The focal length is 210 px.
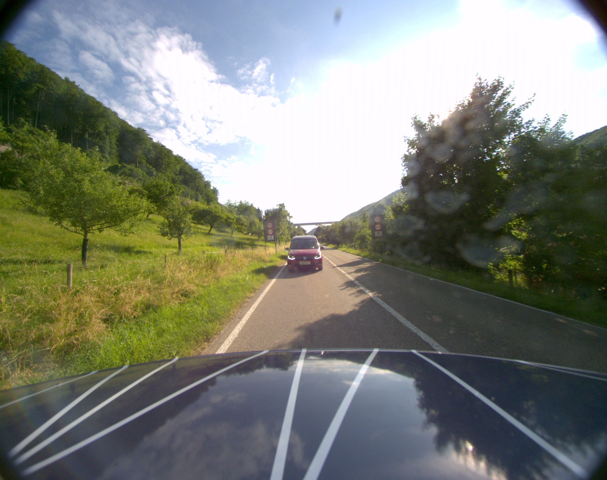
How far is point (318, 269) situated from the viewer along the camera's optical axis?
10361 millimetres

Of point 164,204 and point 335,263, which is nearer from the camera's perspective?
point 335,263

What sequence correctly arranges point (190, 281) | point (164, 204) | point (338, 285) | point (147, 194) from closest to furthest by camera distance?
point (190, 281)
point (338, 285)
point (147, 194)
point (164, 204)

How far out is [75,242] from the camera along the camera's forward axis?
1465 centimetres

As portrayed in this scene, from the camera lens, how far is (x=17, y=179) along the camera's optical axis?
28.6m

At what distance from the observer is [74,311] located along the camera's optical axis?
4.27 meters

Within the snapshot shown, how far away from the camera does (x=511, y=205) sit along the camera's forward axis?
8.28m

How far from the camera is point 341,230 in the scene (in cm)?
4014

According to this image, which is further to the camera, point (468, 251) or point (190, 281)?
point (468, 251)

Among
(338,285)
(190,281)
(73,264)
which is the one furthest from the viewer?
(73,264)

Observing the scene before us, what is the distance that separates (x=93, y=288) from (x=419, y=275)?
11.1 meters

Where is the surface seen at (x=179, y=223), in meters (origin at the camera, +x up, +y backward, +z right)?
(1.61, -17.88, -10.50)

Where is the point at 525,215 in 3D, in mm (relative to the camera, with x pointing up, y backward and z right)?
(1013, -7900, 8189)

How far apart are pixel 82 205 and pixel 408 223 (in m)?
14.4

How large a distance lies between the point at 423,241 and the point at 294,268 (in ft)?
24.9

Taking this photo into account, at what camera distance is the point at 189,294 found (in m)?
5.71

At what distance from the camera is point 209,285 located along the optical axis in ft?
24.6

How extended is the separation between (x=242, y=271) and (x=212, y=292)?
360 cm

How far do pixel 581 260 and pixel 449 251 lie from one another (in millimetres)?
6765

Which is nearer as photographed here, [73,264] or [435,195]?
[435,195]

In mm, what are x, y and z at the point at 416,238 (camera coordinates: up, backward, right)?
(198, -11876, 6256)

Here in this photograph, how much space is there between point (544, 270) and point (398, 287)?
172 inches

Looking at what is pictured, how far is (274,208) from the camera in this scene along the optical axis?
42.0 meters
